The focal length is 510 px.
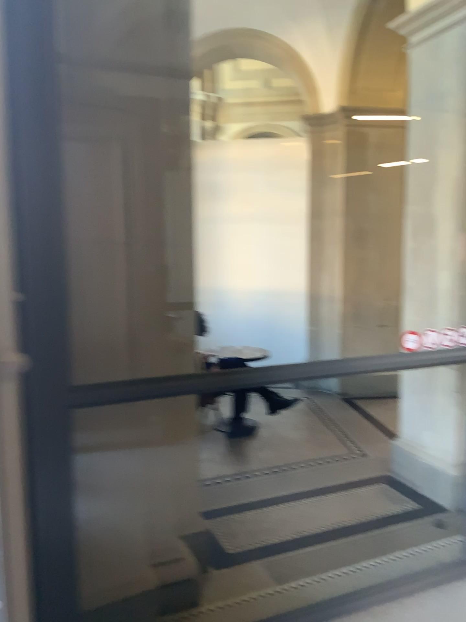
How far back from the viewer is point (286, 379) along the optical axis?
2182 mm

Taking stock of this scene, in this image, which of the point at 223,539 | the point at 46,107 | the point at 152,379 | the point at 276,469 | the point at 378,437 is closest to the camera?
the point at 46,107

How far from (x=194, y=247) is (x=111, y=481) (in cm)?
114

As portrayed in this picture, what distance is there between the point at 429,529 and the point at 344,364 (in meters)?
1.46

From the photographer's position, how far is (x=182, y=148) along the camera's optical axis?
95.1 inches

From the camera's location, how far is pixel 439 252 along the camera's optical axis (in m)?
3.49

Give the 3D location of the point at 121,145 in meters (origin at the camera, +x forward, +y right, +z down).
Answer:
(2.02, -0.43, -0.62)

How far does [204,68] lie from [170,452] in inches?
73.8

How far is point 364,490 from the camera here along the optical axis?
3584 mm

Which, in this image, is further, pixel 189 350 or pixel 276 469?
pixel 276 469

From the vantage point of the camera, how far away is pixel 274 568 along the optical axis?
2707 mm

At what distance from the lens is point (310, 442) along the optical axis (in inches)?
176

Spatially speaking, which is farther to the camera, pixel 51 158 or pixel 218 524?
pixel 218 524

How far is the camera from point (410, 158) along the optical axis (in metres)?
3.59

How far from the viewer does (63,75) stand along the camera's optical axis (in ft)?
6.14

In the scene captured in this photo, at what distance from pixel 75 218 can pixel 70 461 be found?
89 centimetres

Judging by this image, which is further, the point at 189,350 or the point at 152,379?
the point at 189,350

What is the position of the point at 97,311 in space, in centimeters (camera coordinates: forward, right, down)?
(202, -53, 3)

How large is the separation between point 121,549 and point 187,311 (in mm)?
1093

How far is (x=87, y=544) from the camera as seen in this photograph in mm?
2059

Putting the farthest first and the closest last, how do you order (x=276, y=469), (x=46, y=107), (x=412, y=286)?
(x=276, y=469) → (x=412, y=286) → (x=46, y=107)

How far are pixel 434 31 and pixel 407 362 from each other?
2293 millimetres

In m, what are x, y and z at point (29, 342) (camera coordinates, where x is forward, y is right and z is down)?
(1.65, -0.65, 0.12)
